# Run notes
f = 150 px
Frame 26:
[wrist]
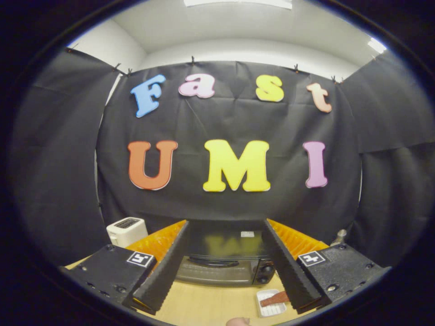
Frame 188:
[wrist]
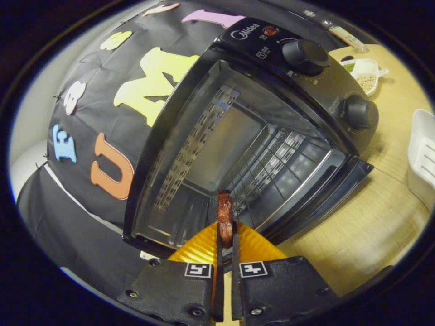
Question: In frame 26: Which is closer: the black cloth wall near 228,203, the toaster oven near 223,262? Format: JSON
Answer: {"value": "toaster oven"}

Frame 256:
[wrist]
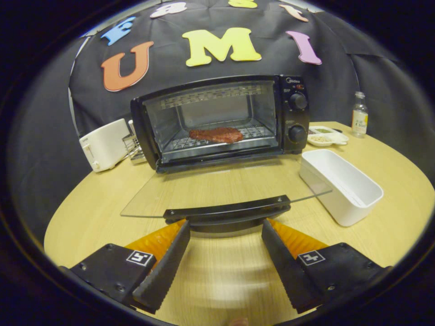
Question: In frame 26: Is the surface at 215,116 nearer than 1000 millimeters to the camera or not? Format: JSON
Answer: {"value": true}

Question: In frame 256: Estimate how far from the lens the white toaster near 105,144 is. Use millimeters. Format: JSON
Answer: {"value_mm": 376}

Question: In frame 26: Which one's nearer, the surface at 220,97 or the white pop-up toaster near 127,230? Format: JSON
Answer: {"value": "white pop-up toaster near 127,230"}

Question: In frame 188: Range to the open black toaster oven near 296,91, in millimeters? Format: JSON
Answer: {"value_mm": 82}

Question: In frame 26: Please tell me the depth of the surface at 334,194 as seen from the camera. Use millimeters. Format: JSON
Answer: {"value_mm": 639}

